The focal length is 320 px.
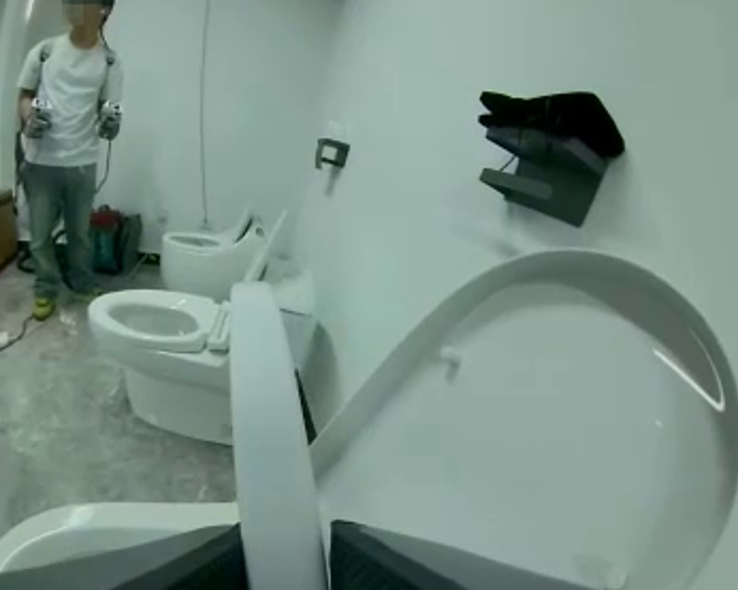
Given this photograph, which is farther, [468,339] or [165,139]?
[165,139]

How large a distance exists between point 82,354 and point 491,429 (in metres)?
1.625

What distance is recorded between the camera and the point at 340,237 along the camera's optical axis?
1.299 m

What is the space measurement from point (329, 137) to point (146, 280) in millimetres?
1596

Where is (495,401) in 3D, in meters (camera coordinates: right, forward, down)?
(0.128, 0.305, 0.100)

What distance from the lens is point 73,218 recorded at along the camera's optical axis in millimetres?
1282

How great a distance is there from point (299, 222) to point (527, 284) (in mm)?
1823

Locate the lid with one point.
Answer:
[617, 429]

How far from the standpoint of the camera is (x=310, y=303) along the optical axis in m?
0.885

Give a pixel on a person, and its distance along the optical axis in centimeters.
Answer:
(67, 130), 103.0 centimeters

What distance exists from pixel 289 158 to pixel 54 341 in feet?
6.366

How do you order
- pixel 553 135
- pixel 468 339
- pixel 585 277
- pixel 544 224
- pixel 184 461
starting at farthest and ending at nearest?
pixel 184 461
pixel 544 224
pixel 553 135
pixel 468 339
pixel 585 277

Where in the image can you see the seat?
(271, 448)

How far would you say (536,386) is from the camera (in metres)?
0.279

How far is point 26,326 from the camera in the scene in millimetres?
1057

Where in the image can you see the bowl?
(71, 537)

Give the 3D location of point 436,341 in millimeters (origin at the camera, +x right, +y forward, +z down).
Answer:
(79, 377, 53)

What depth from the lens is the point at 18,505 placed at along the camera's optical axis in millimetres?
427

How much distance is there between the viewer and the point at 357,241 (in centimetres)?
114.2

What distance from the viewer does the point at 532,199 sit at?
516 millimetres
